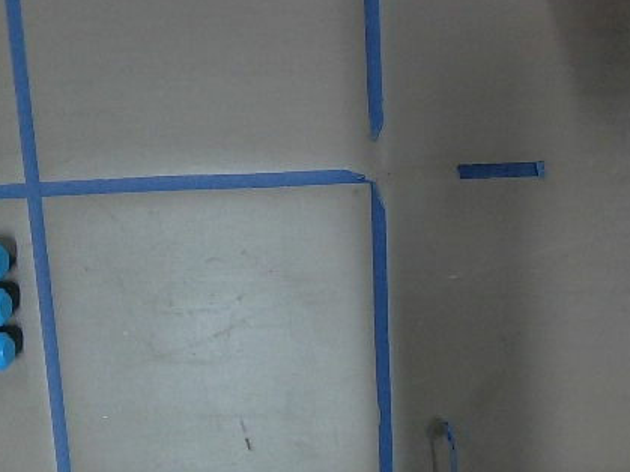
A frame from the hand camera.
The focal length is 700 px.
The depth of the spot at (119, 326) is 51.0 cm.
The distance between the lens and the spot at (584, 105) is 47.1 cm.
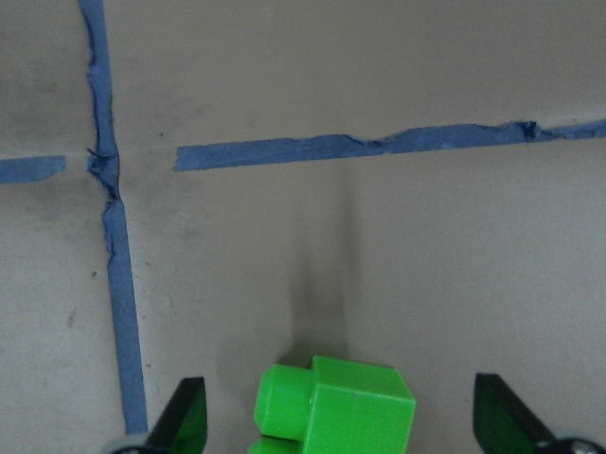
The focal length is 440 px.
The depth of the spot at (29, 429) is 19.2 cm.
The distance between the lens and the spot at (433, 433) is 19.6 cm.
